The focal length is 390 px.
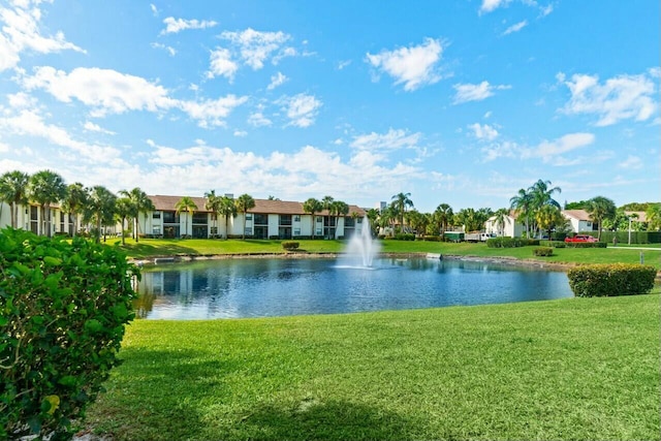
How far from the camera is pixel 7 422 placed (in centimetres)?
236

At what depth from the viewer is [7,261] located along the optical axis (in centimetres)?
233

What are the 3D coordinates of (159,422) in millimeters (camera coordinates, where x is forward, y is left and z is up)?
(3818, 1690, -2001)

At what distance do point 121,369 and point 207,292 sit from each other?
53.3ft

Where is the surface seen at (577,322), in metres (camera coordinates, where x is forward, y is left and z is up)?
(8.02, -5.13, -2.12)

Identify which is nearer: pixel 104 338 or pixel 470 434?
pixel 104 338

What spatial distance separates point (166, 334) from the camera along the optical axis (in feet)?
26.9

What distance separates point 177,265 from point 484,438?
37.1 meters

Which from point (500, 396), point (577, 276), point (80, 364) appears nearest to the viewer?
point (80, 364)

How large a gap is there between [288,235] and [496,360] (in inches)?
2824

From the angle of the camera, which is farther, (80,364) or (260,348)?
(260,348)

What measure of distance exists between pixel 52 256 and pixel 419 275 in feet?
94.7

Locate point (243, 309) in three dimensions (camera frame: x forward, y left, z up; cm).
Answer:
(1655, 374, -381)

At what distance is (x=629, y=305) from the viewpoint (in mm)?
10117

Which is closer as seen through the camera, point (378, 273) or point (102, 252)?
point (102, 252)

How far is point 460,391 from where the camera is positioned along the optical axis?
4492 mm

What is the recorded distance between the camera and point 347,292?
821 inches

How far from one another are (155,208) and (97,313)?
221 feet

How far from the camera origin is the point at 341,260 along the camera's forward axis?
147 feet

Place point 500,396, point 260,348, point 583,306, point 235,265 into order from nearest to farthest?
point 500,396 → point 260,348 → point 583,306 → point 235,265

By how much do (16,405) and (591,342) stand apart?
7497mm

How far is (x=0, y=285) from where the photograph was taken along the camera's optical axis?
7.16 feet

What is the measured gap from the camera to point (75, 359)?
2748 mm
